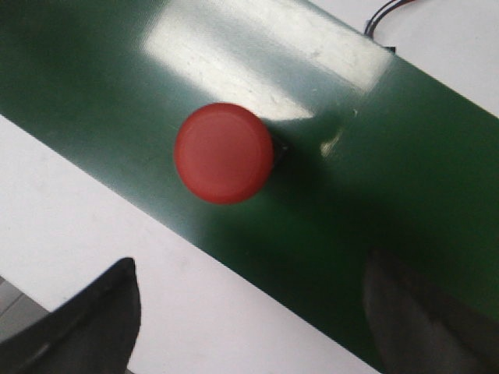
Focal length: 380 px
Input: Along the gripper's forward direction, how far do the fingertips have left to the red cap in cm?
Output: about 1.6 centimetres
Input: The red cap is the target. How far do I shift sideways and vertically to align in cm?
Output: left by 1.0 centimetres and up by 3.7 centimetres
